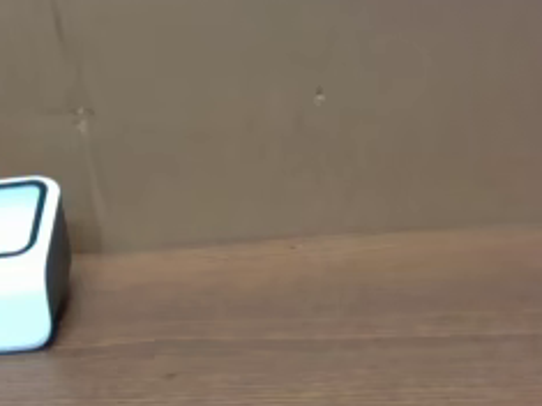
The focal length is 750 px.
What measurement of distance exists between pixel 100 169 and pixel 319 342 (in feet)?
0.823

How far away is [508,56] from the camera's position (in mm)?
590

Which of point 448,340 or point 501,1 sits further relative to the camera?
point 501,1

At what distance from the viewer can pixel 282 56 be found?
1.936ft

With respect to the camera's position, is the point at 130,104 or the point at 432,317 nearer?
the point at 432,317

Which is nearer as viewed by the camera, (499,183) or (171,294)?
(171,294)

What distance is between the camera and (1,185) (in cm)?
55.3

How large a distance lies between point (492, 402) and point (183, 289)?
0.243m

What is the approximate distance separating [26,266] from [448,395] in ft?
0.905

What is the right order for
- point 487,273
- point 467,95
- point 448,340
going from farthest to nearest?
point 467,95, point 487,273, point 448,340

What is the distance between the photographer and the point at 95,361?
48.1 cm

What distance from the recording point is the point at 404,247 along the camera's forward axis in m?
0.607

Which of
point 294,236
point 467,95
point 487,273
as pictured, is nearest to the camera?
point 487,273

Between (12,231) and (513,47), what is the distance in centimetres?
38.5

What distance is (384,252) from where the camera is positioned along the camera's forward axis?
606mm

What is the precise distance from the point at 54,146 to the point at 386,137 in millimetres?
269

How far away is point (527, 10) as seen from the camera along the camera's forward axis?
57.8cm

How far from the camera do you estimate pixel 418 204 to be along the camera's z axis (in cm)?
63.0

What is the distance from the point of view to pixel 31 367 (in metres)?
0.479

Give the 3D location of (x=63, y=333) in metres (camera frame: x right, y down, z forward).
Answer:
(-0.149, 0.093, 0.517)

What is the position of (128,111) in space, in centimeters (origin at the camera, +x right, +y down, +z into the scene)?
(-11.7, -7.4, 60.6)

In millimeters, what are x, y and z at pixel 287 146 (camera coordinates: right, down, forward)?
(10, -44, 615)

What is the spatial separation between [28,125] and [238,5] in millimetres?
197
